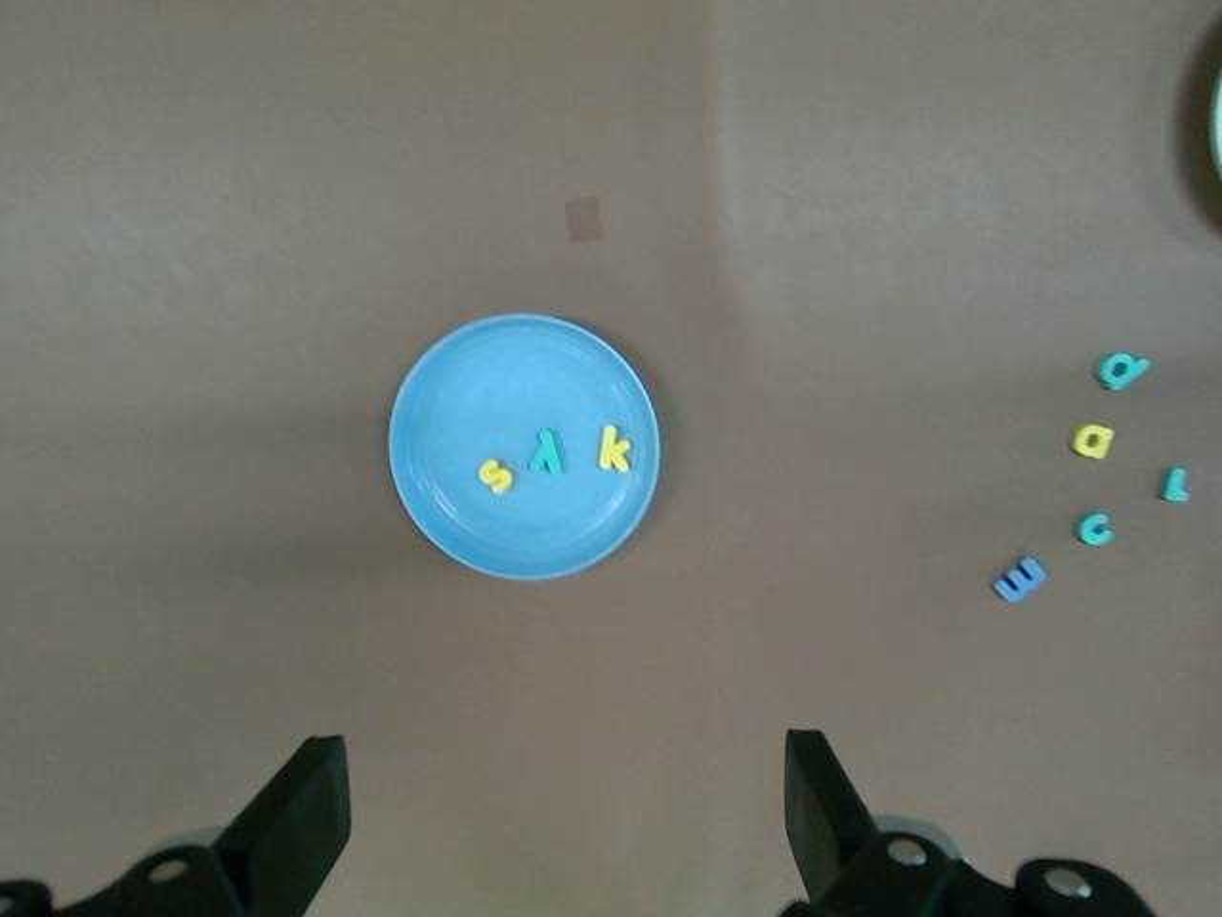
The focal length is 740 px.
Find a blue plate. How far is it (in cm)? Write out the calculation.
Pixel: (510, 381)
Edge pixels: (390, 447), (659, 447)
Span in the image = 659 - 390 = 269 px
Actual span ≈ 19.7 cm
Depth = focal length * actual span / span in the image = 740 * 19.7 / 269 = 54.2 cm
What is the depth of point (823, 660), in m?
0.61
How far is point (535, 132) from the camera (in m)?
0.51
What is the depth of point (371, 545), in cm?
58.2
